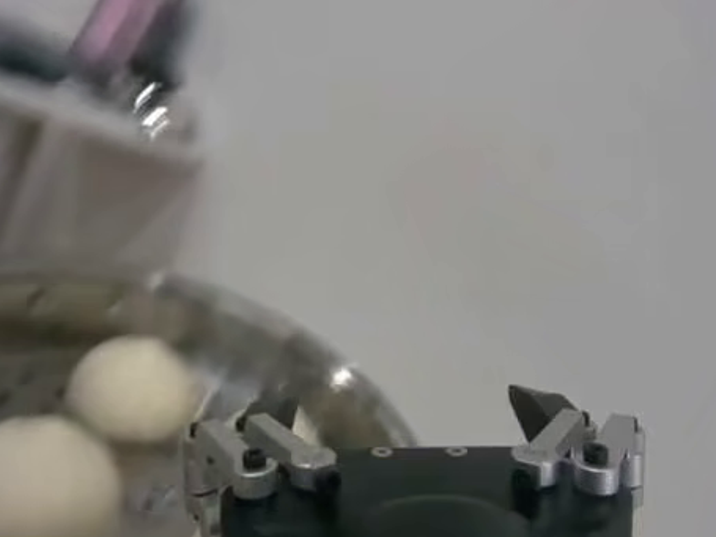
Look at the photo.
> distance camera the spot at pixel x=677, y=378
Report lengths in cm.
About 44.6 cm.
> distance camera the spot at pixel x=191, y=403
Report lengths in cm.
About 35.9 cm.
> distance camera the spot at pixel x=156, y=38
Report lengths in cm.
About 104.6 cm.
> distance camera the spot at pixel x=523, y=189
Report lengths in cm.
About 56.7 cm.
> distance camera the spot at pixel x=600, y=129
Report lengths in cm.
About 52.3 cm.
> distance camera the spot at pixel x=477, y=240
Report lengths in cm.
About 59.2 cm.
